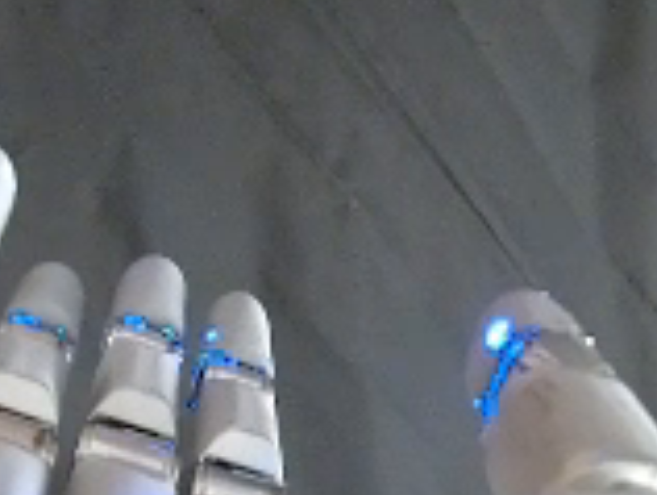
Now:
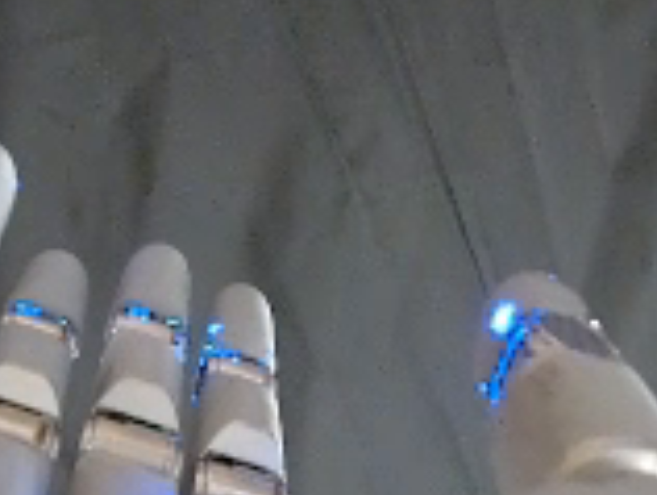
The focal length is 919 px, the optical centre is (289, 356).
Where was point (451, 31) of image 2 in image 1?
[394, 4]
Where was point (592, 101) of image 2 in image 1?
[551, 23]
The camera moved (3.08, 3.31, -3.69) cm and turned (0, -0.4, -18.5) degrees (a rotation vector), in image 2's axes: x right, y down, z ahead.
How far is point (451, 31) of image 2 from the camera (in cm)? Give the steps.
In image 1: (394, 4)
Lens distortion: small, but non-square pixels can throw off triangulation
Depth by eye ≈ 75.2 cm
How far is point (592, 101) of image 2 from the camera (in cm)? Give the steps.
In image 1: (551, 23)
Lens distortion: small, but non-square pixels can throw off triangulation
Depth by eye ≈ 82.1 cm
